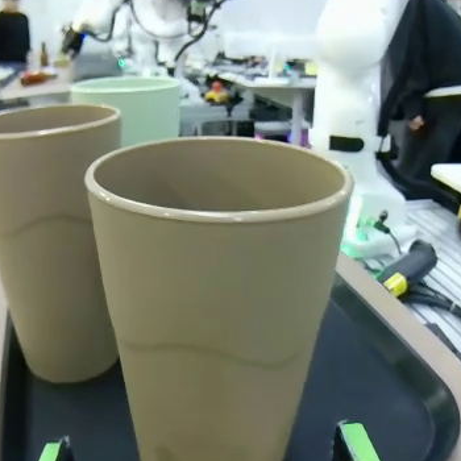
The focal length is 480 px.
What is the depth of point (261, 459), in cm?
17.9
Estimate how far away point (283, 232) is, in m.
0.122
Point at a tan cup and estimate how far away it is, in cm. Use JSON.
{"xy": [217, 229], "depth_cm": 11.9}
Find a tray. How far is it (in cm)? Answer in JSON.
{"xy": [376, 382], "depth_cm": 28.7}
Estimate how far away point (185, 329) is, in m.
0.138
